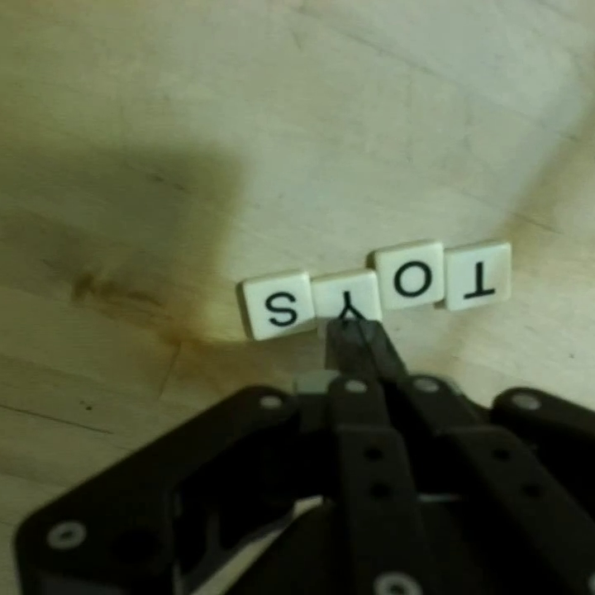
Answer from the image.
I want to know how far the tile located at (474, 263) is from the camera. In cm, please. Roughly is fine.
17

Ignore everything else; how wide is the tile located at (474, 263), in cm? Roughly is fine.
2

